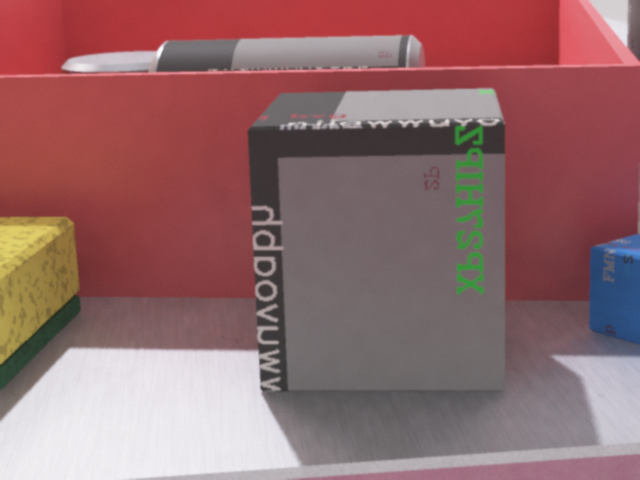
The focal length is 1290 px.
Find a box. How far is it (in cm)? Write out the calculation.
Pixel: (380, 241)
Edge pixels: (253, 239), (504, 239)
Size in pixels = 504 − 253 = 251 px
True size ≈ 6.4 cm
Distance from the camera = focal length × true size / size in pixels = 1290 × 6.4 / 251 = 32.9 cm
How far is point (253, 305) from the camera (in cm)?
42.1
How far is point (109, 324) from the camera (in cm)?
40.7
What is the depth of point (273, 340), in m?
0.339
